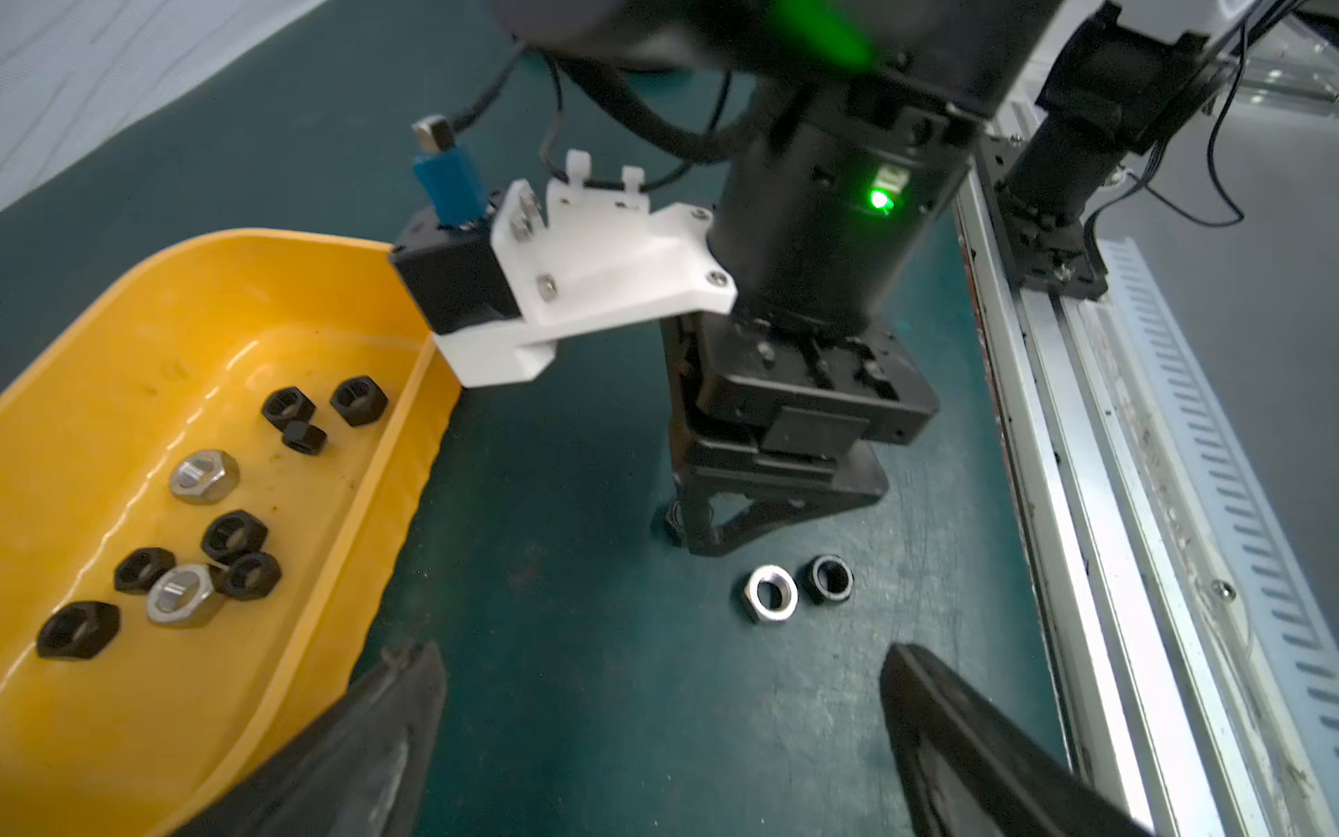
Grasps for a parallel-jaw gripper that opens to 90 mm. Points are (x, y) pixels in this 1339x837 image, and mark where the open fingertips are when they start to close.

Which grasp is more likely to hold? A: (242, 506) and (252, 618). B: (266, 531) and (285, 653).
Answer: A

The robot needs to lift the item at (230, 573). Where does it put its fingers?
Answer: [[150, 660], [277, 499]]

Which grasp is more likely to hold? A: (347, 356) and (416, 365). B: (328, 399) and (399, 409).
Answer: B

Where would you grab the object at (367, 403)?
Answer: [[325, 389], [397, 429]]

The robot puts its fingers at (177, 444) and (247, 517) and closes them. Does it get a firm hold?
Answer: No

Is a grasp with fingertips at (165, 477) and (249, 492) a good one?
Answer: Yes

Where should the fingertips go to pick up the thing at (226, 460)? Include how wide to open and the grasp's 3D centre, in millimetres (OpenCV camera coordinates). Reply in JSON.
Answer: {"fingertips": [[164, 525], [252, 442]], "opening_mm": 49, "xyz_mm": [-232, 37, 241]}

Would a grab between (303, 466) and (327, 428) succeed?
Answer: Yes

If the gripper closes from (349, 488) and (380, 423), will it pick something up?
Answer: No

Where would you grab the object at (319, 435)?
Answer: [[296, 474], [326, 419]]

